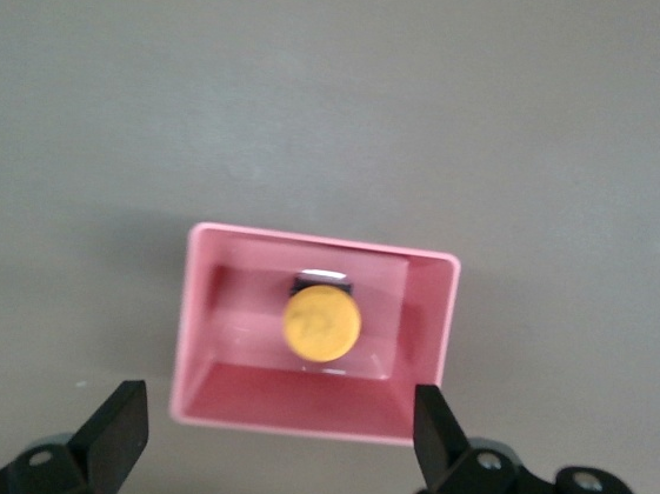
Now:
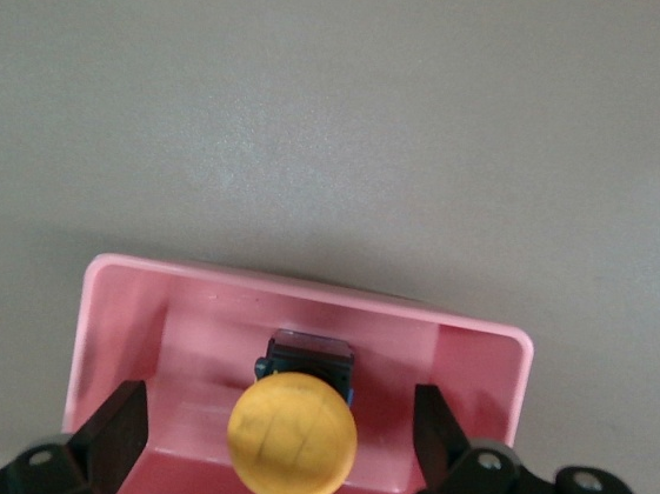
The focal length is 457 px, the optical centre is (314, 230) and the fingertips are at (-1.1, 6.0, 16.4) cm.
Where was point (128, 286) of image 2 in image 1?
[209, 243]
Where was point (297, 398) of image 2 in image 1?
[324, 298]
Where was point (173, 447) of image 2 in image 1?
[231, 358]
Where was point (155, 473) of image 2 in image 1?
[222, 373]
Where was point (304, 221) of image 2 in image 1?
[313, 198]
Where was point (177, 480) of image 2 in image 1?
[237, 377]
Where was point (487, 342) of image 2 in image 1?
[434, 266]
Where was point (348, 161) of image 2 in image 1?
[341, 155]
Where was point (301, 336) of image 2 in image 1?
[315, 275]
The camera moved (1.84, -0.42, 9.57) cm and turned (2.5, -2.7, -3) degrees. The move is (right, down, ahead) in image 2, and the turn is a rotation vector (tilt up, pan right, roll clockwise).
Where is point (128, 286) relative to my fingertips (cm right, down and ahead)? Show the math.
In image 1: (209, 243)
Lens distortion: small
Corrected for the turn = (209, 243) rotated by (-2.5, 2.7, 3) degrees = (230, 258)
Disparity in x = 230 - 128 = 102 px
Pixels from centre = 230 - 314 = -84 px
Depth = (focal length * move right - pixels from centre * move ahead) / disparity = (457 * 1.84 - (-84) * 9.57) / 102 = (840.88 - (-803.88)) / 102 = 1644.76 / 102 = 16.1 cm
Right of the camera = (x - centre x) * depth / focal length = (128 - 314) * 16.1 / 457 = -6.6 cm
Down from the camera = (y - centre y) * depth / focal length = (286 - 230) * 16.1 / 457 = 2.0 cm
Offset = (right, down, depth) - fingertips = (-6.6, 2.0, 16.1) - (-1.1, 6.0, 16.4) = (-5.5, -4.0, -0.3) cm
Between the fingers? no
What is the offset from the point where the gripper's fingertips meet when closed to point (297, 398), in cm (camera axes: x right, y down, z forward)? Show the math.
In image 1: (324, 298)
Lens distortion: small
Corrected for the turn = (324, 298) rotated by (-2.5, 2.7, 3) degrees = (342, 320)
Disparity in y = 320 - 398 = -78 px
Pixels from centre = 320 - 230 = 90 px
Depth = (focal length * move down - pixels from centre * move ahead) / disparity = (457 * (-0.42) - 90 * 9.57) / (-78) = (-191.94 - 861.3) / (-78) = -1053.24 / (-78) = 13.5 cm
Right of the camera = (x - centre x) * depth / focal length = (297 - 314) * 13.5 / 457 = -0.5 cm
Down from the camera = (y - centre y) * depth / focal length = (398 - 230) * 13.5 / 457 = 5.0 cm
Offset = (right, down, depth) - fingertips = (-0.5, 5.0, 13.5) - (-1.1, 6.0, 16.4) = (0.6, -1.0, -2.9) cm
Between the fingers? maybe
